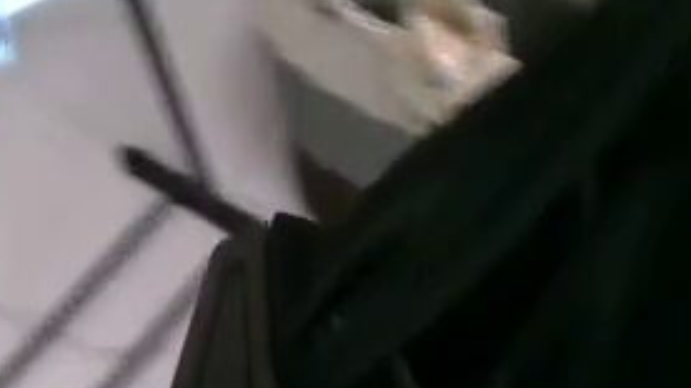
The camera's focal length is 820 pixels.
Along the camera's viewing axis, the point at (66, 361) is 1.094 metres out.
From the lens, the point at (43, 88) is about 1.439 metres away.
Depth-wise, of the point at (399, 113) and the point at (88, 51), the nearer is the point at (399, 113).
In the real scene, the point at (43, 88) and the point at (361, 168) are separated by 0.743 metres, point to point.
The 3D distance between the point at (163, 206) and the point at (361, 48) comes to 0.553 metres.
